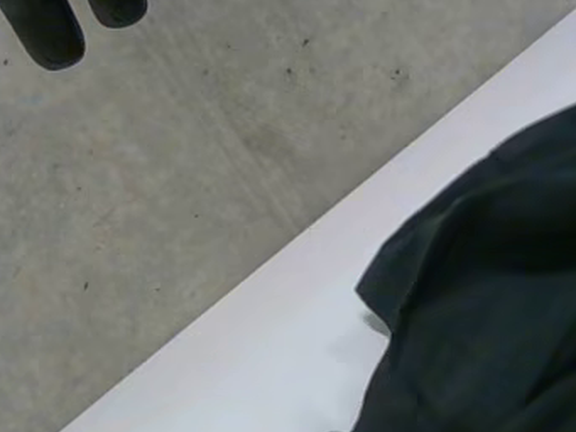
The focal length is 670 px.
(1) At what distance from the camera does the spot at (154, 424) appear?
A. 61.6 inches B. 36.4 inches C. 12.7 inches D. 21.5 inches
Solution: D
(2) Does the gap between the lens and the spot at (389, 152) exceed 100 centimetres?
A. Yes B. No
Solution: B
